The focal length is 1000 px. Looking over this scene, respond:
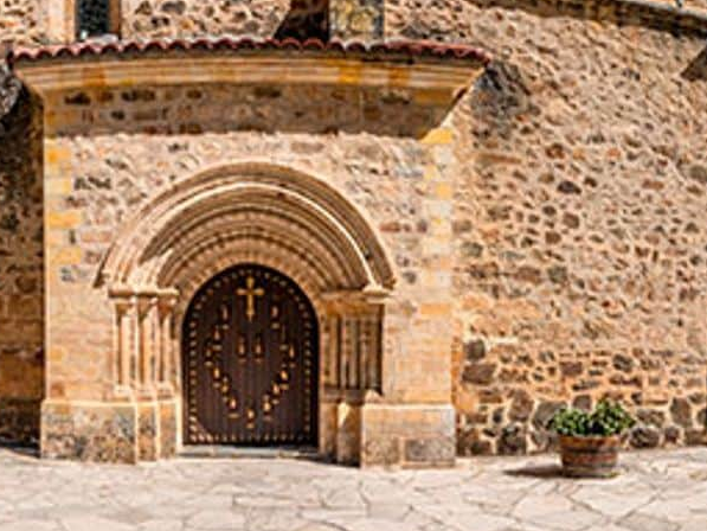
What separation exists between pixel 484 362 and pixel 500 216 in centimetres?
164

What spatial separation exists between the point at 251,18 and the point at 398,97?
1.91m

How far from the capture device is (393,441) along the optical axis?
1064cm

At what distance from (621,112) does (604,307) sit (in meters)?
2.34

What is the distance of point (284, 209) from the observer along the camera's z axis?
1048cm

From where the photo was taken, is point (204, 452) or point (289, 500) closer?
point (289, 500)

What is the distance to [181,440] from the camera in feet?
36.9

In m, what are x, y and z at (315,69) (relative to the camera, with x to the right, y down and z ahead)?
(-0.41, -2.04, 10.15)

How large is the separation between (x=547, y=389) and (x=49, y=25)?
278 inches

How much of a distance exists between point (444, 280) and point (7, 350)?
16.1 ft

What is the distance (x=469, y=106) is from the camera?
37.4 ft

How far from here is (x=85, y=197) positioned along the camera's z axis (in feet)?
34.1

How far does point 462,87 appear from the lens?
1059 centimetres

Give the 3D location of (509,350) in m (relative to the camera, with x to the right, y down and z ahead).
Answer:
(1.71, 0.89, 11.79)

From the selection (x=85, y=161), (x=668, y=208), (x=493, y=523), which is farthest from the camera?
(x=668, y=208)

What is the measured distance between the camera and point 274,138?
10374 millimetres

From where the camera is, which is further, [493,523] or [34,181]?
[34,181]

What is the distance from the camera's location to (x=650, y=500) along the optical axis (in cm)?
975

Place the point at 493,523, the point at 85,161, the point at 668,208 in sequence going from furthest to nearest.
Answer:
the point at 668,208 → the point at 85,161 → the point at 493,523

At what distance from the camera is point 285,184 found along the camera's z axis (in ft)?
34.2

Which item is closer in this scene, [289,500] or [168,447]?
[289,500]

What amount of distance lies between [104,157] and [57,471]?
3.18 meters

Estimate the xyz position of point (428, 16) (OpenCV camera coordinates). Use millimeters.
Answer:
(827, -2846, 11202)
